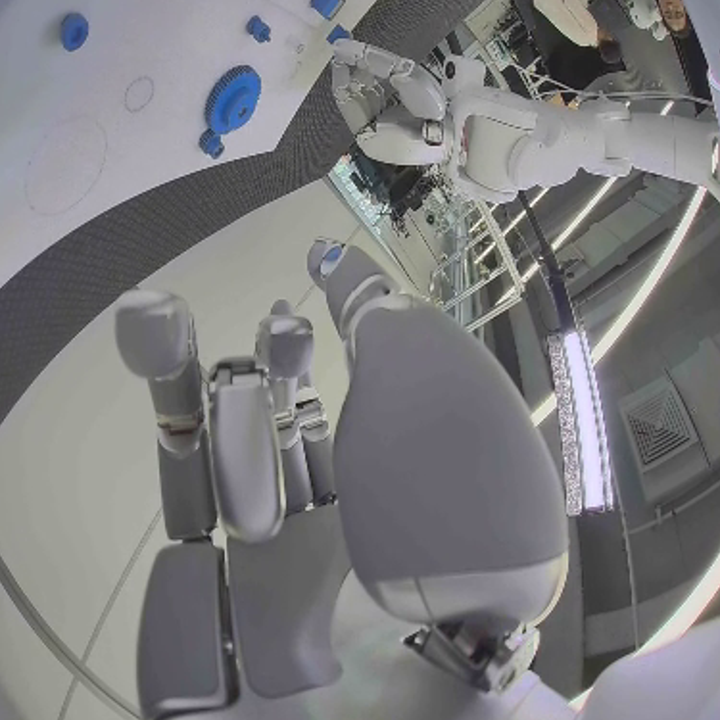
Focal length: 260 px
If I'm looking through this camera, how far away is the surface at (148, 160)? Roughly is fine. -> Roughly 16 centimetres.
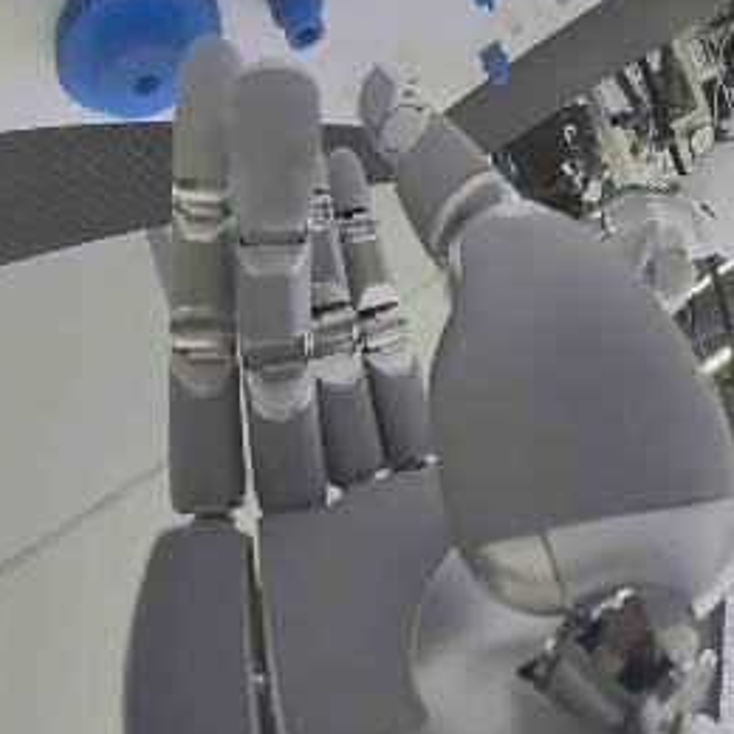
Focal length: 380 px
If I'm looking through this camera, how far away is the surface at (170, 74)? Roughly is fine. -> Roughly 11 centimetres.
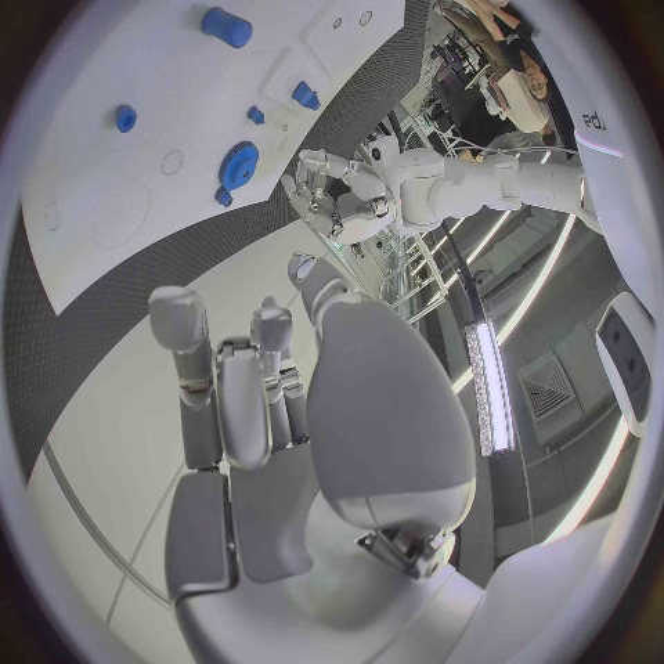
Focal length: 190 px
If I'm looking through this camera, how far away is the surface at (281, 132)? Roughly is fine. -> Roughly 22 centimetres.
